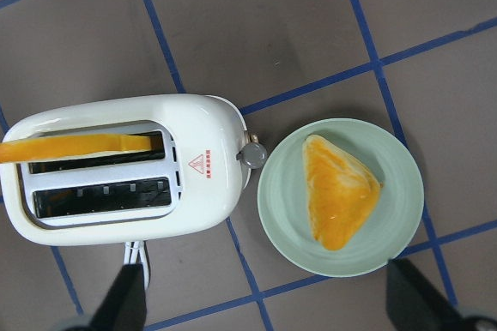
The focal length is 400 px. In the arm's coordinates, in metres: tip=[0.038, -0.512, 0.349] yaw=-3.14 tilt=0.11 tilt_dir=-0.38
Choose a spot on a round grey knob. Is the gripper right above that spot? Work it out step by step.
Round grey knob: at (253, 155)
Spot straight below the gripper: (271, 158)
Gap right in the image ≈ -0.015 m
Gap up in the image ≈ 0.019 m
Image right, in the arm's axes = (cos(yaw), sin(yaw)) = (cos(-3.14), sin(-3.14)) = (-1.000, -0.002)
Image up, in the arm's axes = (-sin(yaw), cos(yaw)) = (0.002, -1.000)
Move = gap right · image right + gap up · image up = -0.015 · (-1.000, -0.002) + 0.019 · (0.002, -1.000) = (0.015, -0.019) m
Target = tip + move = (0.038, -0.512) + (0.015, -0.019) = (0.053, -0.531) m
Distance to move = √(0.015² + (-0.019)²) = 0.024 m
Lined up (within 0.02 m)? 0.024 ≥ 0.02, so no
